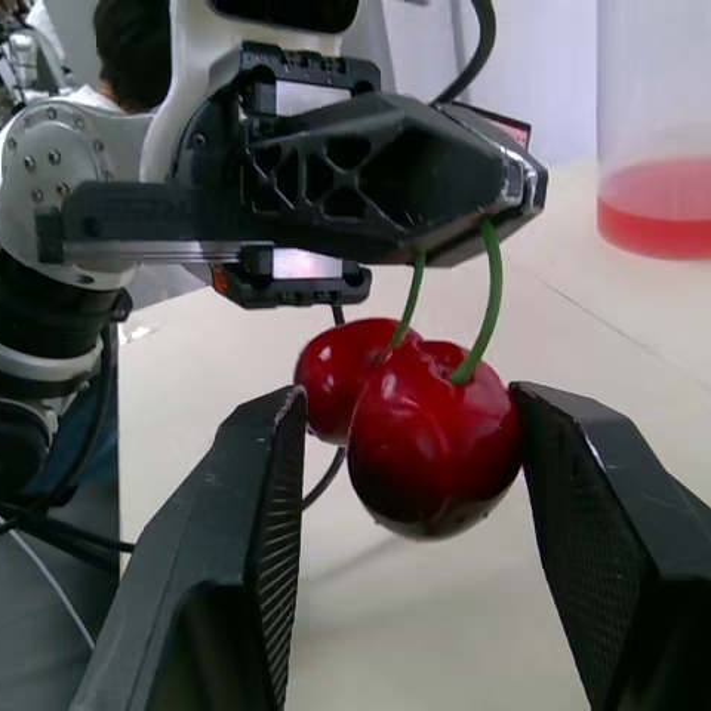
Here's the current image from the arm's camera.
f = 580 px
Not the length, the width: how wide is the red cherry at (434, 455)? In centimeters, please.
2.6
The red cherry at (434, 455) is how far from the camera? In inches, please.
3.2
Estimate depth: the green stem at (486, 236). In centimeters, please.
8.7
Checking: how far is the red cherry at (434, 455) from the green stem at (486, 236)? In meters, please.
0.034
